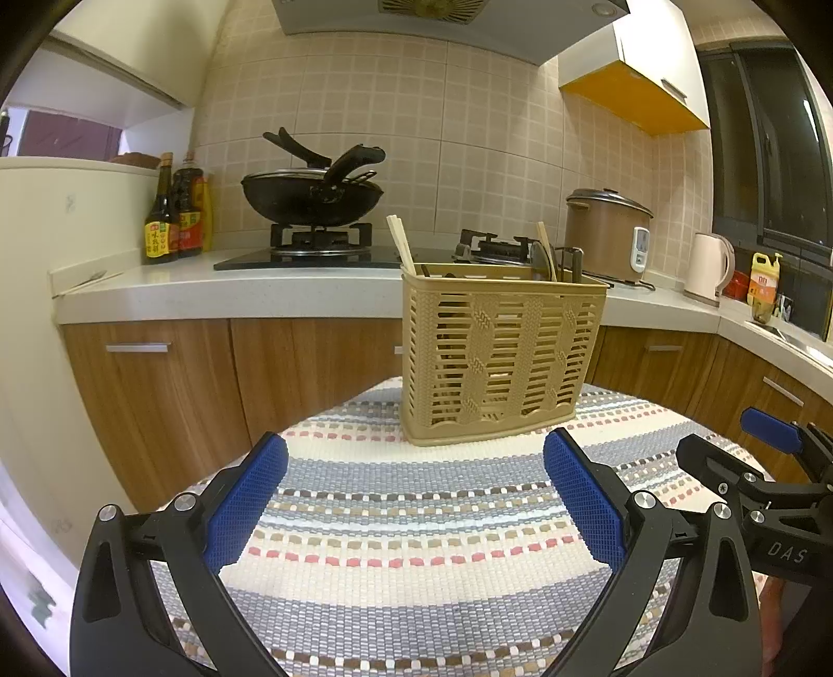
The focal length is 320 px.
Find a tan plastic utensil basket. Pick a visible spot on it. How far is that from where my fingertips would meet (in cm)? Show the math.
Where the fingertips would meet: pixel (415, 429), depth ≈ 13.1 cm
Tan plastic utensil basket: pixel (495, 344), depth ≈ 24.6 cm
Ahead = object depth − fingertip depth = 24.6 − 13.1 = 11.5 cm
Right of the fingertips ≈ 6.3 cm
Down from the fingertips ≈ -3.6 cm
Total distance = √(ahead² + right² + down²) = √(11.5² + 6.3² + (-3.6)²) = 13.6 cm
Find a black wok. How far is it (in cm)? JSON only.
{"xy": [316, 193], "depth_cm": 49.9}
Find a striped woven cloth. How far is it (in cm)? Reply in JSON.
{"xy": [389, 555], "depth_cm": 16.8}
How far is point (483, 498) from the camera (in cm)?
21.6
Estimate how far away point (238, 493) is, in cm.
7.2
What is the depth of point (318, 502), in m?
0.20
